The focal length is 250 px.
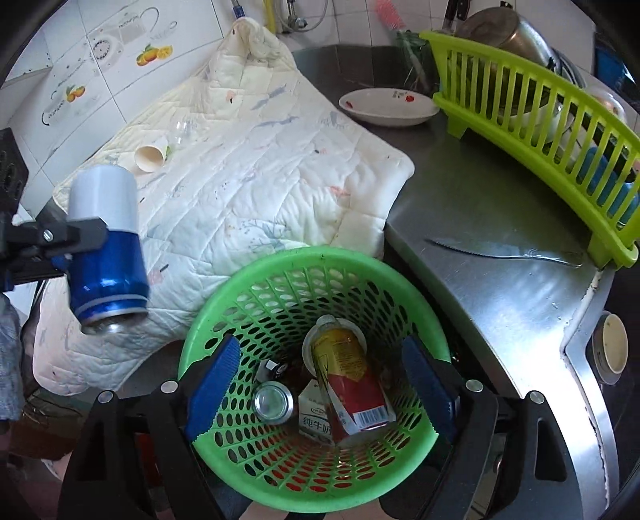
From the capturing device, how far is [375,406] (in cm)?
22.5

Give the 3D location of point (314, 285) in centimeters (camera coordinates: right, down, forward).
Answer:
(-0.6, 1.7, 31.1)

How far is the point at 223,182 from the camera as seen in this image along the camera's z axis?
1.028ft

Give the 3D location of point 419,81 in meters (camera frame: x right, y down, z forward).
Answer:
(0.245, -0.468, 0.429)

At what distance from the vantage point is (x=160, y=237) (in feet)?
0.92

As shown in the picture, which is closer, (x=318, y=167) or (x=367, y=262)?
(x=367, y=262)

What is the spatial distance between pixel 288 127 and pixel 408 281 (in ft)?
1.08

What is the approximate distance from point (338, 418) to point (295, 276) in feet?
0.56

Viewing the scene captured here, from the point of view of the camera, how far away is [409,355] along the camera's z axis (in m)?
0.10

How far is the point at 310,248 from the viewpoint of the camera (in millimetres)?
275

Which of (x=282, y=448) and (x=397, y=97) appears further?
(x=397, y=97)

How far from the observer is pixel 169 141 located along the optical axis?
46.2 cm

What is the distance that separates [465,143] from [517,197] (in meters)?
0.14

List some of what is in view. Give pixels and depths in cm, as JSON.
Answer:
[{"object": "green basket", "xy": [256, 280], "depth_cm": 27.9}, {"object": "white carton", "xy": [315, 415], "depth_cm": 29.1}, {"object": "yellow-and-red can", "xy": [348, 376], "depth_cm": 25.4}]

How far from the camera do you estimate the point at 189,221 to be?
0.28 metres

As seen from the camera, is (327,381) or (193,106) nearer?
(327,381)

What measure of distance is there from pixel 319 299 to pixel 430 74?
588 millimetres

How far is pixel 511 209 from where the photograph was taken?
224mm
